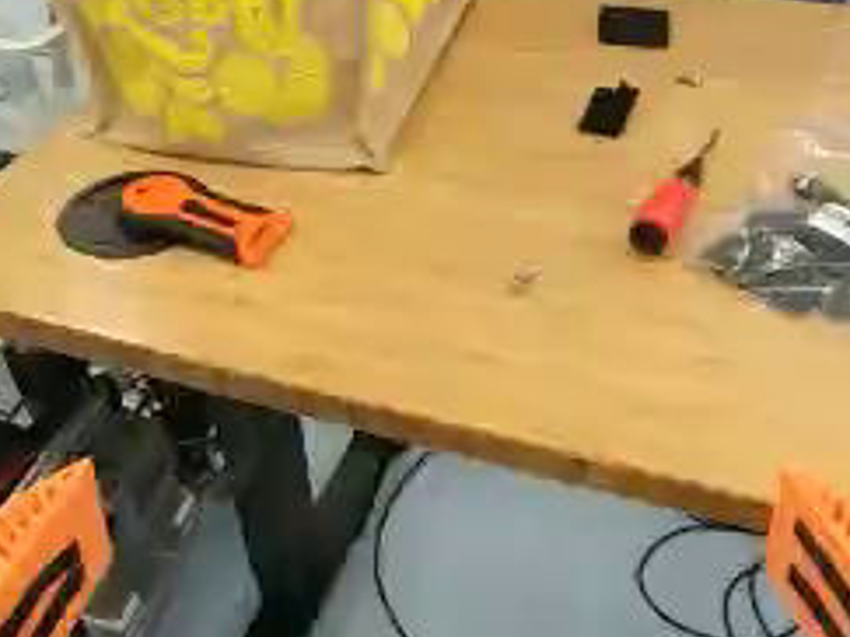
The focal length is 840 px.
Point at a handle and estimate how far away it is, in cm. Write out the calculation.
Location: (166, 204)
Edges: (123, 193), (280, 240)
Size in the image = sqrt((280 - 123)^2 + (240 - 193)^2) = 164 px
Real size ≈ 9.9 cm
Distance = focal length * real size / size in the image = 840 * 9.9 / 164 = 50.7 cm
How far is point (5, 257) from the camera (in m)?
0.479
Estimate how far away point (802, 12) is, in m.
0.751
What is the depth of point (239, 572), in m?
1.051
